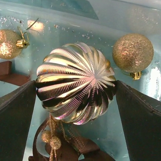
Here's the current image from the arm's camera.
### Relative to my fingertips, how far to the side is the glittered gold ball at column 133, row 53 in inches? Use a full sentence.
The sideways correction needed to align the end effector with the glittered gold ball at column 133, row 53 is 2.0 inches right.

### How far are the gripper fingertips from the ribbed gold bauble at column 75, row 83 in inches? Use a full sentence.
From the fingertips, the distance to the ribbed gold bauble at column 75, row 83 comes to 1.2 inches.

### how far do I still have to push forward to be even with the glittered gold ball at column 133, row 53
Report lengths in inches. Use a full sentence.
Ignoring sideways offset, the glittered gold ball at column 133, row 53 is ahead of the fingertips along the approach axis by 0.5 inches.

